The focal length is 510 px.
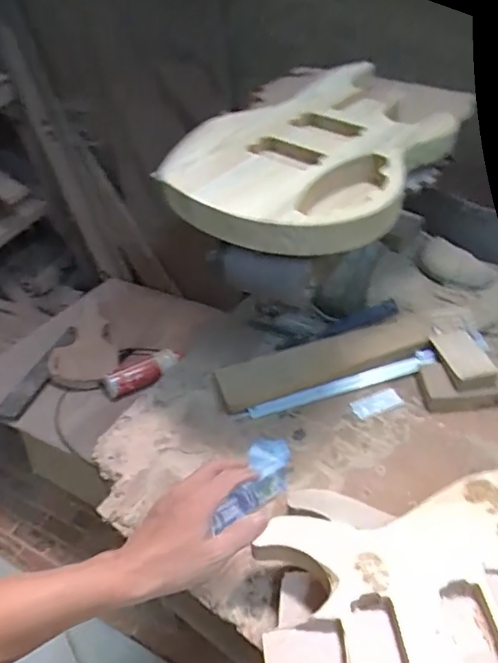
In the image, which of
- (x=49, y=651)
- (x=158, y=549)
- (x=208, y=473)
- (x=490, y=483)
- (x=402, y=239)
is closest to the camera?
(x=158, y=549)

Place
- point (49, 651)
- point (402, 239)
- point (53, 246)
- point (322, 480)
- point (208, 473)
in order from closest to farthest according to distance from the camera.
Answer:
point (208, 473) → point (322, 480) → point (402, 239) → point (49, 651) → point (53, 246)

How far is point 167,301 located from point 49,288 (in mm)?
523

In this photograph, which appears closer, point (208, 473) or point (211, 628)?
point (208, 473)

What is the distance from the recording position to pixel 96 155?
153.4cm

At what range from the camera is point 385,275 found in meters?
1.03

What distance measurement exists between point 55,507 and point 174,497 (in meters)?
1.12

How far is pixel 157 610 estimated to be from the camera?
1173 millimetres

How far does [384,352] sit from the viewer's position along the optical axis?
31.64 inches

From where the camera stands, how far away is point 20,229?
1.57 m

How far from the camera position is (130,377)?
4.181 ft

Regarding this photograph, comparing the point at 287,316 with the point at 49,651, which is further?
the point at 49,651

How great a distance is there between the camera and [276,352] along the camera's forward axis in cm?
83.2

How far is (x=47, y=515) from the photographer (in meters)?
1.44

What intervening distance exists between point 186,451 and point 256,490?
12.0 centimetres

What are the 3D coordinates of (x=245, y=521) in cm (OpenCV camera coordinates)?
(-0.3, 17.9, 48.3)

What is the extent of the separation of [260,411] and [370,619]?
0.33 metres

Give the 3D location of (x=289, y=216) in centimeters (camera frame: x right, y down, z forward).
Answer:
(4.4, -12.6, 56.0)

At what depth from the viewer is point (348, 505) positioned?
626 mm

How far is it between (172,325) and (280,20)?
0.80 m

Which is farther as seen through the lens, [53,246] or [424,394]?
[53,246]

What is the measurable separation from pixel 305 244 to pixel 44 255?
1.33 metres

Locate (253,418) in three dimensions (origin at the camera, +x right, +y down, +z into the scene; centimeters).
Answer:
(0.7, 12.9, 76.7)
